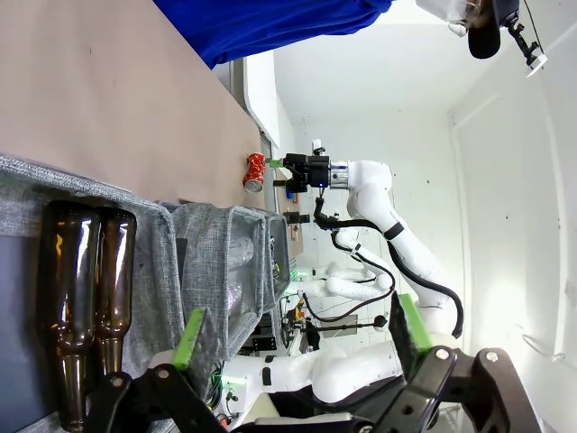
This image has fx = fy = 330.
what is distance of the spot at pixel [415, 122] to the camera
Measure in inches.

I'd say 145.5 inches.

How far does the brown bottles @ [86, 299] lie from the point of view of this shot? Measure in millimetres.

Looks like 231 millimetres.

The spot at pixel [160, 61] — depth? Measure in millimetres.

It's roughly 456 millimetres from the lens.

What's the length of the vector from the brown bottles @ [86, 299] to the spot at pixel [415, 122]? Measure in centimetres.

Looks like 407.4 centimetres.

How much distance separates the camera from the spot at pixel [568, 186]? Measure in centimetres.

167.5 centimetres from the camera.

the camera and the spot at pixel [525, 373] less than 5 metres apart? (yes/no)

yes

